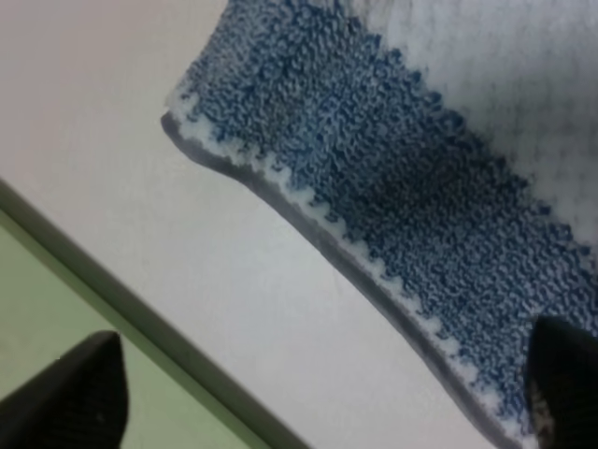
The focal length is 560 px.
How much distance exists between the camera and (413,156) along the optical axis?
6.93 inches

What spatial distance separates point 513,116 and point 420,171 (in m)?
0.032

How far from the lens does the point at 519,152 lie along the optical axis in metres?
0.174

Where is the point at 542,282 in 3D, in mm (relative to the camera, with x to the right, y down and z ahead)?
(72, 16, 172)

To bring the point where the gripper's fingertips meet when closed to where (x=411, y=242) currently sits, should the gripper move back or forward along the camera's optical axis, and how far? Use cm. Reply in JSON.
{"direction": "forward", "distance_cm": 5.6}

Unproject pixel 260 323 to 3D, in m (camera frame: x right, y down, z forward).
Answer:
(-0.019, 0.041, 0.247)

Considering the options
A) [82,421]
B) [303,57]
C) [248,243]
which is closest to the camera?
[82,421]

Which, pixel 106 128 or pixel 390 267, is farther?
pixel 106 128

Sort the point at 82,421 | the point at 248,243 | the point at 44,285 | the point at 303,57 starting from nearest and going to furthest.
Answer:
the point at 82,421 → the point at 303,57 → the point at 248,243 → the point at 44,285

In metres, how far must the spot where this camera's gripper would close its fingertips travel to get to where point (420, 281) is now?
0.068

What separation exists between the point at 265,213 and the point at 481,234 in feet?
0.297

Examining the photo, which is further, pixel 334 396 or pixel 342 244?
pixel 334 396

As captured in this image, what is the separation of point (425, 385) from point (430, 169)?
0.093 meters

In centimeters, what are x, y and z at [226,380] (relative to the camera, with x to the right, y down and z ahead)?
(-3.5, 7.0, 26.1)

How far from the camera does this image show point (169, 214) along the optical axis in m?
0.252

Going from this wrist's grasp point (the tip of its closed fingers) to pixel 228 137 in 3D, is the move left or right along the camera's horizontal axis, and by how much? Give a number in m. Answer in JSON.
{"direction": "left", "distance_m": 0.027}

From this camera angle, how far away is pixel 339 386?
239mm

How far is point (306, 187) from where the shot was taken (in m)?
0.184

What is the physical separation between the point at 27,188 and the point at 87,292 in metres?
0.059

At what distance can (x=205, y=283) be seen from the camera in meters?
0.253

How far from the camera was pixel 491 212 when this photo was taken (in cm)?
17.4

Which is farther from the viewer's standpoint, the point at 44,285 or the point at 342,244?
the point at 44,285

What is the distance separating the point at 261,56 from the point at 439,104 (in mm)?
56

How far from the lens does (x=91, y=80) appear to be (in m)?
0.250

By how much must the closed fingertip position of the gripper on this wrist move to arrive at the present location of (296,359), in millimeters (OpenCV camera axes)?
(-6, 26, 120)

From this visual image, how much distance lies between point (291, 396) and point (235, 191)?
93 millimetres

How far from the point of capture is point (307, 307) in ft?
0.772
